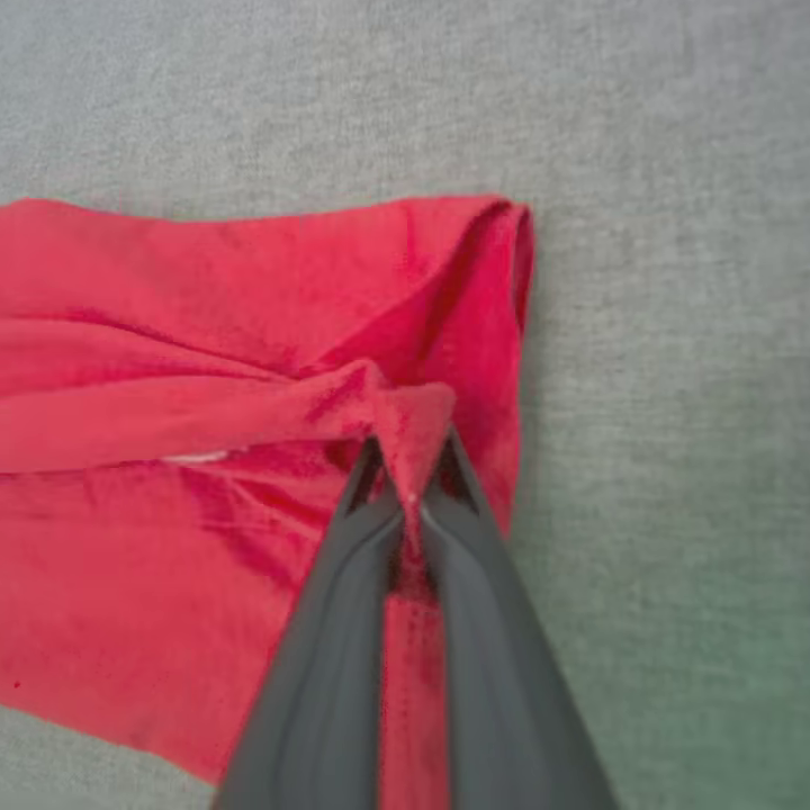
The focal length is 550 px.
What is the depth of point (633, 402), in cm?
10.6
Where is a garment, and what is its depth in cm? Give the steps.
Position in the image: (81, 450)
Endpoints: (110, 214), (110, 741)
Size in pixels = 741 - 214 = 527 px
Physical size: about 14.9 cm
Distance from the camera = focal length * physical size / size in pixels = 550 * 14.9 / 527 = 15.6 cm
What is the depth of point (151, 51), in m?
0.184
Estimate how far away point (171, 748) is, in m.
0.137
